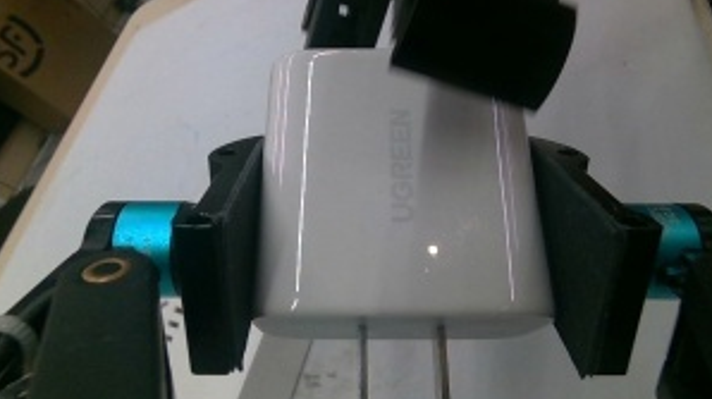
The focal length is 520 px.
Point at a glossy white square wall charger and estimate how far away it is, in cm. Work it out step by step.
Location: (400, 244)
Opposite edges: (264, 194), (534, 194)
Apparent size = 534 − 264 = 270 px
Physical size ≈ 5.0 cm
Depth = focal length × physical size / apparent size = 520 × 5.0 / 270 = 9.6 cm
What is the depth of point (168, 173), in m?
0.372
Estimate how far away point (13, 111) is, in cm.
248.7
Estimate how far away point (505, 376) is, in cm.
17.5
